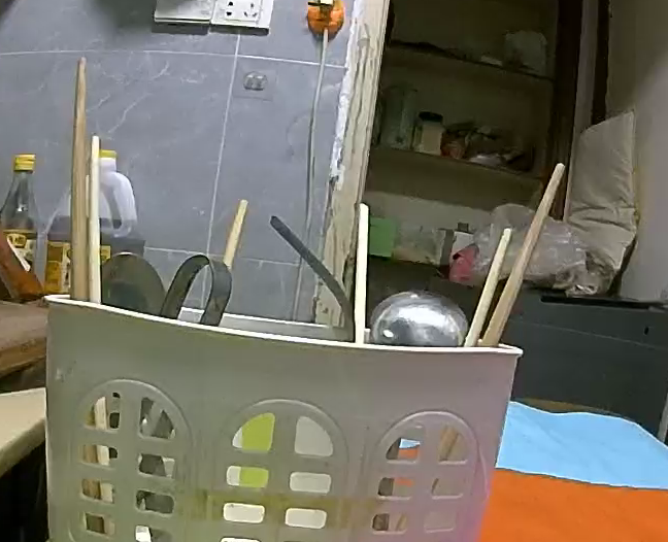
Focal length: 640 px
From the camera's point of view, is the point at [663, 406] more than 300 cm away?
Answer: no
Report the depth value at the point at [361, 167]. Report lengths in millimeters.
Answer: About 926 mm from the camera.
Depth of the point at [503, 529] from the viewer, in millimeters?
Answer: Roughly 354 mm from the viewpoint.
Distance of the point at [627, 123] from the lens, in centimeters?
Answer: 168.9 cm, roughly.
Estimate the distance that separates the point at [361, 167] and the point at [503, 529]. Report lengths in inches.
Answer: I'd say 25.7 in.
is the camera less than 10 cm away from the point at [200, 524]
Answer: no
